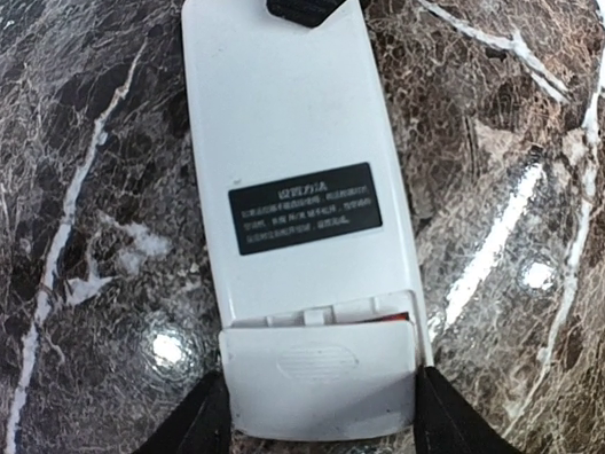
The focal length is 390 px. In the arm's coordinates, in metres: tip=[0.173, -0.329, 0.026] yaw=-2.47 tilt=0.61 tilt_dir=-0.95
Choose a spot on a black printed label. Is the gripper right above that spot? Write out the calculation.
Black printed label: pixel (327, 204)
Where the gripper would land: (322, 388)
Offset right in the picture ≈ 0.001 m
Offset up in the picture ≈ 0.048 m
Picture right, in the arm's axes = (cos(yaw), sin(yaw)) = (cos(-2.47), sin(-2.47)) = (-0.783, -0.622)
Picture up, in the arm's axes = (-sin(yaw), cos(yaw)) = (0.622, -0.783)
Move = offset right × picture right + offset up × picture up = 0.001 × (-0.783, -0.622) + 0.048 × (0.622, -0.783) = (0.029, -0.038) m
New position = tip + move = (0.173, -0.329) + (0.029, -0.038) = (0.202, -0.367) m
Length of the move = √(0.029² + (-0.038)²) = 0.048 m
Lined up (within 0.02 m)? 0.048 ≥ 0.02, so no
